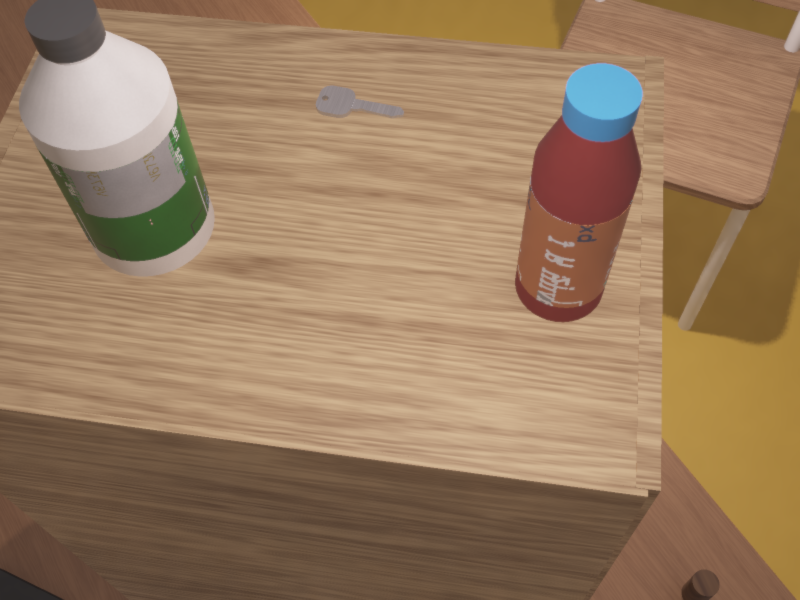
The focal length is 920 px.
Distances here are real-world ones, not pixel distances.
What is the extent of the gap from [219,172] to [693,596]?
0.666m

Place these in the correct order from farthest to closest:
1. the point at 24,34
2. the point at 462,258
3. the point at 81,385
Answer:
the point at 24,34
the point at 462,258
the point at 81,385

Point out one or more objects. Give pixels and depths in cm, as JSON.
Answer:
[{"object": "bottle", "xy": [114, 141], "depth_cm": 40.8}]

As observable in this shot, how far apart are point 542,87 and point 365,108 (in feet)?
0.358

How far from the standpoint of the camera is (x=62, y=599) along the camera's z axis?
95.0 centimetres

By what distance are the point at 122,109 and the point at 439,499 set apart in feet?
0.807

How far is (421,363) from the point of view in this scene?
46.6 centimetres

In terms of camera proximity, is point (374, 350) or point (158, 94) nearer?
point (158, 94)

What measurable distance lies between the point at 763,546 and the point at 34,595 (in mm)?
1327

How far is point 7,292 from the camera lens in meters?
0.494

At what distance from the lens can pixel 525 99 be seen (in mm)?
556

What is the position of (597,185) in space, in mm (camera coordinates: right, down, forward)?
(82, -48, 383)

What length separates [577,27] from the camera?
1799 mm

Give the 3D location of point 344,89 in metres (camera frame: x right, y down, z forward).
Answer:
(-0.034, -0.128, 0.559)

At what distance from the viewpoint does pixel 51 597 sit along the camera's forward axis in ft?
3.116

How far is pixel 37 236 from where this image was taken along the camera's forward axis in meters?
0.513

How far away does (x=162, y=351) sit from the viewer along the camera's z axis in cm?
47.3

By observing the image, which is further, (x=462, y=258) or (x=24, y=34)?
(x=24, y=34)
